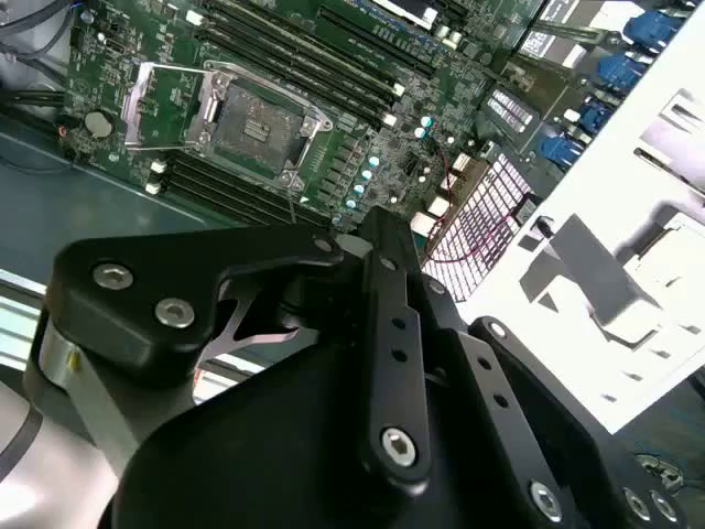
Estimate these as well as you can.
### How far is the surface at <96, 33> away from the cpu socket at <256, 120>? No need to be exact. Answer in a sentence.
A string stretched from the surface at <96, 33> to the cpu socket at <256, 120> would measure 125 millimetres.

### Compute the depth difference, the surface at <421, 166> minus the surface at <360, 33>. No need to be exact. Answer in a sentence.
The front-to-back separation from the surface at <360, 33> back to the surface at <421, 166> is 47 millimetres.

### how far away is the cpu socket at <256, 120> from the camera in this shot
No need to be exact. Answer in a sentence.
The distance between the lens and the cpu socket at <256, 120> is 334 millimetres.

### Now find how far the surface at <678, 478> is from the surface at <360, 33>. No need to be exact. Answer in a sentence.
The distance from the surface at <360, 33> to the surface at <678, 478> is 2466 millimetres.

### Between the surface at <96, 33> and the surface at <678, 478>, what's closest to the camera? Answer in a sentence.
Measured from the camera, the closer of the surface at <96, 33> and the surface at <678, 478> is the surface at <96, 33>.

